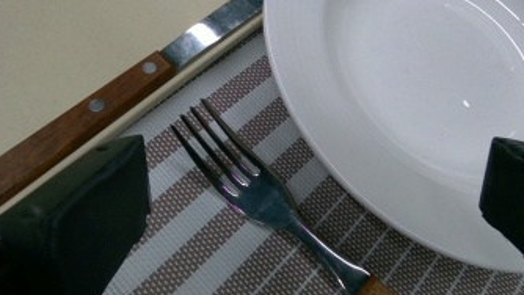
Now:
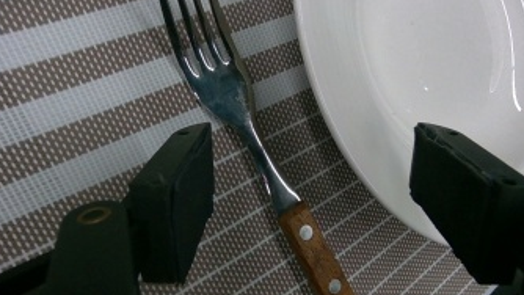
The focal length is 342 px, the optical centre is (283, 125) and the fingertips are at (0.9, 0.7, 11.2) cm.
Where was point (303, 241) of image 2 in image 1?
out of view
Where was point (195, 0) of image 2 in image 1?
[212, 136]
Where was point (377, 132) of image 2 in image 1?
[408, 183]
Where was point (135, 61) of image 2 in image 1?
[184, 204]
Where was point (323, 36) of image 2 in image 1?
[326, 124]
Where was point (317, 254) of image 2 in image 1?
out of view
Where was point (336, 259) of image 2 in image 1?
out of view
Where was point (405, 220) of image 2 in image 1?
[484, 265]
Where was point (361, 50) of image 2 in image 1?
[368, 115]
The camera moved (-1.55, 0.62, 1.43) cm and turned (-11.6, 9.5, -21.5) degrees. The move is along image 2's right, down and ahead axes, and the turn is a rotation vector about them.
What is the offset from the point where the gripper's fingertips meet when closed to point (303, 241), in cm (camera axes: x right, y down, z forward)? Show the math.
Same point in image 1: out of view, so can't triangulate
Estimated depth ≈ 13.6 cm
Right of the camera = (x − centre x) × depth / focal length = (303 − 283) × 13.6 / 342 = 0.8 cm
Down from the camera = (y − centre y) × depth / focal length = (241 − 125) × 13.6 / 342 = 4.6 cm
Offset = (right, down, depth) − fingertips = (0.8, 4.6, 13.6) − (0.9, 0.7, 11.2) = (-0.1, 3.9, 2.4) cm
Would the fingertips close on that exact spot? no
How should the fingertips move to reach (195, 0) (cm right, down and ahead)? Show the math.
Same point in image 1: (212, 136)
Lens distortion: small
Corrected for the turn = (212, 136) rotated by (11.6, -9.5, 21.5) degrees = (163, 26)
Shift in x = 163 − 195 = -32 px
Pixels from centre = 163 − 283 = -120 px
Depth = (focal length × move right − pixels from centre × move ahead) / shift = (342 × (-1.55) − (-120) × 1.43) / (-32) = (-530.1 − (-171.6)) / (-32) = -358.5 / (-32) = 11.2 cm
Right of the camera = (x − centre x) × depth / focal length = (195 − 283) × 11.2 / 342 = -2.9 cm
Down from the camera = (y − centre y) × depth / focal length = (0 − 125) × 11.2 / 342 = -4.1 cm
Offset = (right, down, depth) − fingertips = (-2.9, -4.1, 11.2) − (0.9, 0.7, 11.2) = (-3.8, -4.8, 0.0) cm
Would the fingertips close on that exact spot? no
